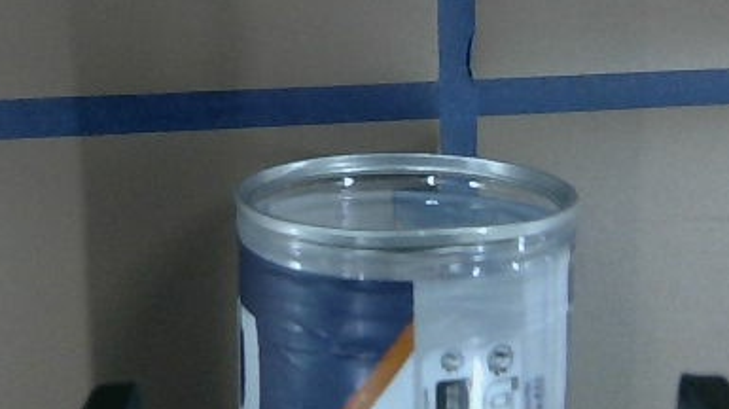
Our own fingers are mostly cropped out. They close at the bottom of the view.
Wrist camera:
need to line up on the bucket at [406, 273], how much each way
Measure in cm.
right: 0.1 centimetres, up: 2.2 centimetres

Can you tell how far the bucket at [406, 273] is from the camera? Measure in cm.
16.7 centimetres

